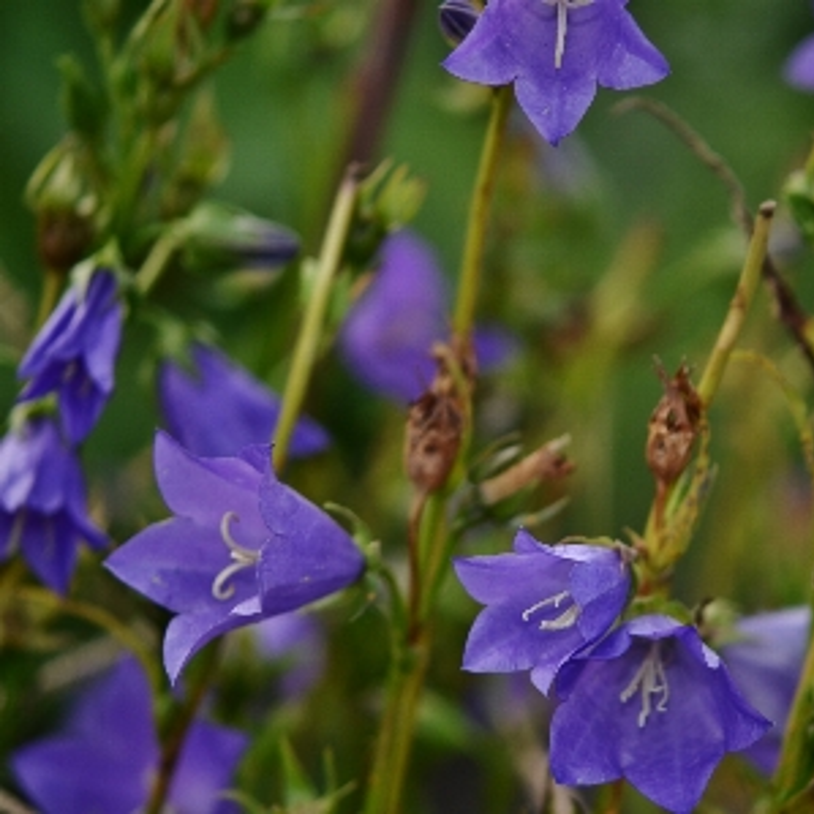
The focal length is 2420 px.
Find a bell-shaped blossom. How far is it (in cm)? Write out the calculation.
Position in the image: (230, 548)
Endpoints: (107, 562), (349, 537)
Span in the image = √((349 − 107)² + (562 − 537)²) = 243 px
Real span ≈ 3.4 cm
Depth = focal length × real span ÷ span in the image = 2420 × 3.4 ÷ 243 = 33.9 cm
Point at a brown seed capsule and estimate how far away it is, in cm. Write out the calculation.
Position in the image: (673, 426)
Endpoints: (662, 483), (684, 366)
Span in the image = √((684 − 662)² + (483 − 366)²) = 119 px
Real span ≈ 1.5 cm
Depth = focal length × real span ÷ span in the image = 2420 × 1.5 ÷ 119 = 30.5 cm
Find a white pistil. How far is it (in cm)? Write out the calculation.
Position in the image: (235, 559)
Endpoints: (227, 597), (238, 515)
Span in the image = √((238 − 227)² + (597 − 515)²) = 83 px
Real span ≈ 1.2 cm
Depth = focal length × real span ÷ span in the image = 2420 × 1.2 ÷ 83 = 35.0 cm
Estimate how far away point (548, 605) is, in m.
0.32
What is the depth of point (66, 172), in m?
0.37
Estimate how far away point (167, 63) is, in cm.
36.8
